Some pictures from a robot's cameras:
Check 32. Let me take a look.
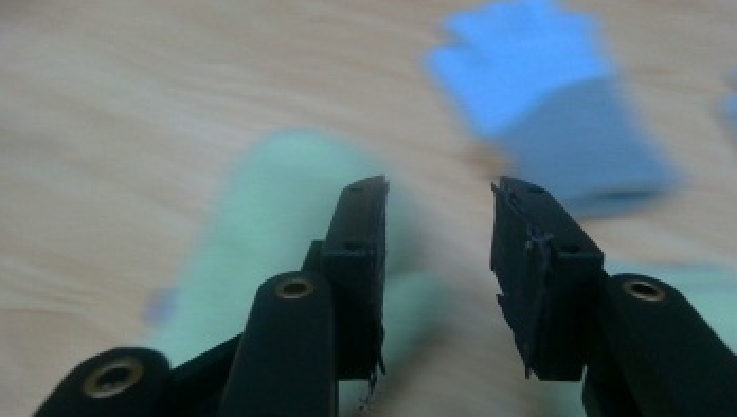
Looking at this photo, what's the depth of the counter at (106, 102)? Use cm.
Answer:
20.6
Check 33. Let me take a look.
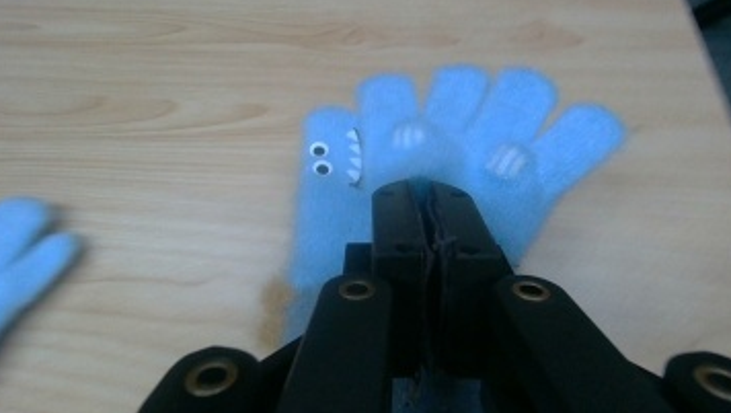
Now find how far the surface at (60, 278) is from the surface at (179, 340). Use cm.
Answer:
6.3
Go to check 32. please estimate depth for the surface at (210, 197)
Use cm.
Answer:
17.8
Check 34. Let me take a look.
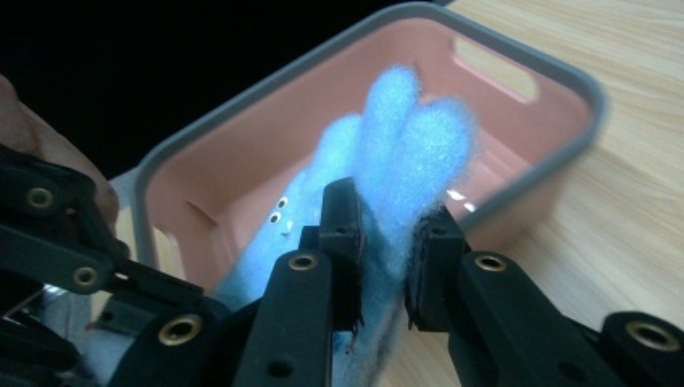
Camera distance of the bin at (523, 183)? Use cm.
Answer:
16.4
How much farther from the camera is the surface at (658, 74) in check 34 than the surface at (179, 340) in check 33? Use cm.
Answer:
10.4
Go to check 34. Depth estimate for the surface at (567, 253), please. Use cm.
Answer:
22.1
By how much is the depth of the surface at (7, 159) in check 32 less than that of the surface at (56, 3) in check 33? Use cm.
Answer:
10.4
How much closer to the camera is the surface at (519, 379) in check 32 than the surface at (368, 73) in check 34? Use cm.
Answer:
17.2
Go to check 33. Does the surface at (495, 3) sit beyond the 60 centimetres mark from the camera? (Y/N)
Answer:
N
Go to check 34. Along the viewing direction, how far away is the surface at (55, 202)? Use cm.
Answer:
8.5
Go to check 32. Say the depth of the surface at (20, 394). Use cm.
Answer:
14.3
